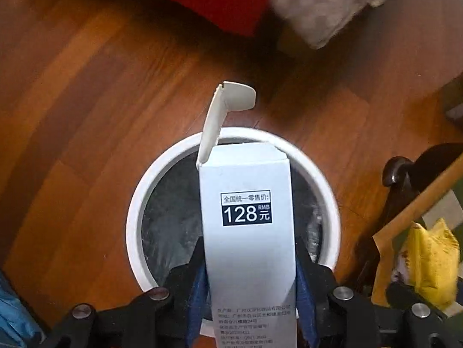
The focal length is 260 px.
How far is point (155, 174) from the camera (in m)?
0.27
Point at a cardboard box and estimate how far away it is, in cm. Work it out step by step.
Pixel: (245, 183)
Edge pixels: (203, 237), (293, 231)
Apparent size = sqrt((293 - 203)**2 + (237 - 231)**2) = 90 px
Physical size ~ 3.3 cm
Distance from the camera = focal length * physical size / apparent size = 260 * 3.3 / 90 = 9.5 cm
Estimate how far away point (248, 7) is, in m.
0.47
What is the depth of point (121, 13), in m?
0.60
